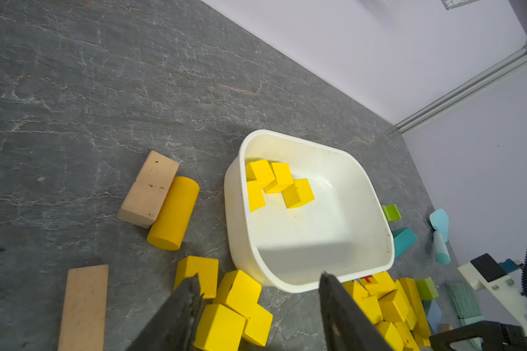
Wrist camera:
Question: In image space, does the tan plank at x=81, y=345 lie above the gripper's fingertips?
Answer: No.

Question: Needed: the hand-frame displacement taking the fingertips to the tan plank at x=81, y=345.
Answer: Estimate: 4.5 in to the left, 3.2 in down and 0.8 in forward.

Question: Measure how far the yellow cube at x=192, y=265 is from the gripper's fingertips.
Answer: Distance is 4.6 in.

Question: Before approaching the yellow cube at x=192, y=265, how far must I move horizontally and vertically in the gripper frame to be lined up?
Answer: To line the gripper up with the yellow cube at x=192, y=265 in its own frame, it should move 2.1 in to the left and 2.9 in down.

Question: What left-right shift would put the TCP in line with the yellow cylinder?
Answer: Probably 3.0 in to the left.

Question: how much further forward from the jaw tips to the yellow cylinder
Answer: 3.5 in.

